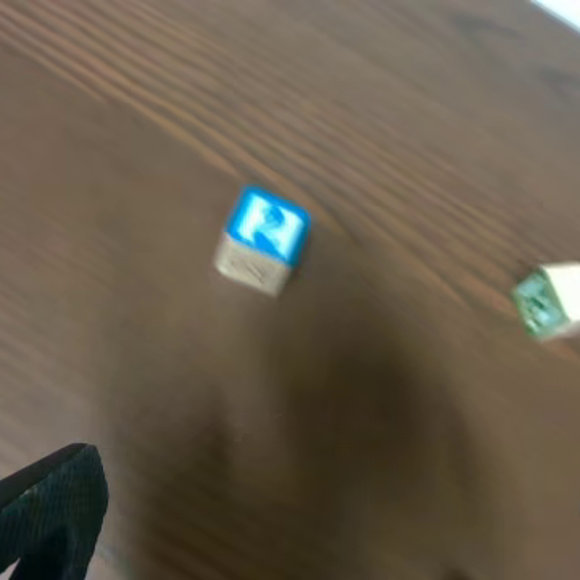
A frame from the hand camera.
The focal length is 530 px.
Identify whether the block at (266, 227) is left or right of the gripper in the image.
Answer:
left
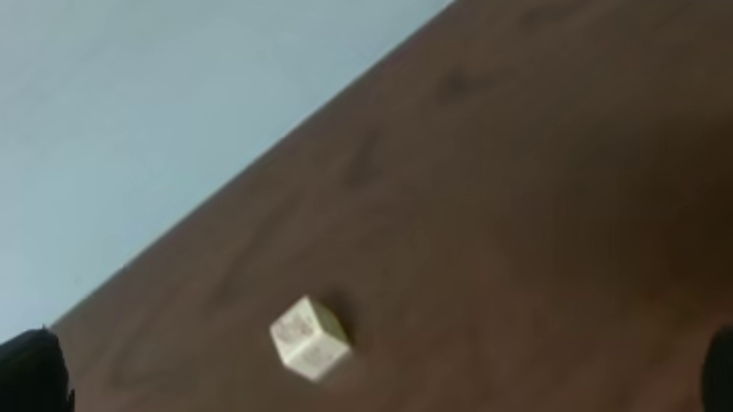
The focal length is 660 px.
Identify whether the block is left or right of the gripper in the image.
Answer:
left
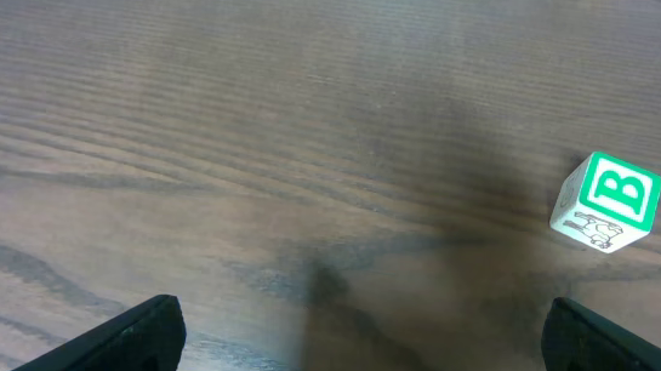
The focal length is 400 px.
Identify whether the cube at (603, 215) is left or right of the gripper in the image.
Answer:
right
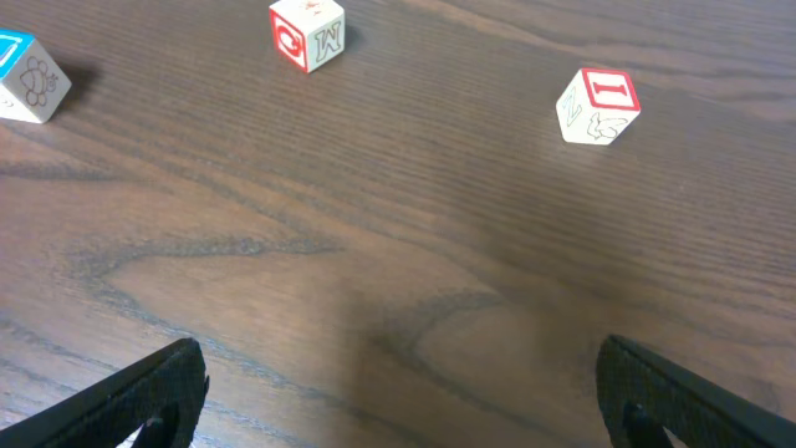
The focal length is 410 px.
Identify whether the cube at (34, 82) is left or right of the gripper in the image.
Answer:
left
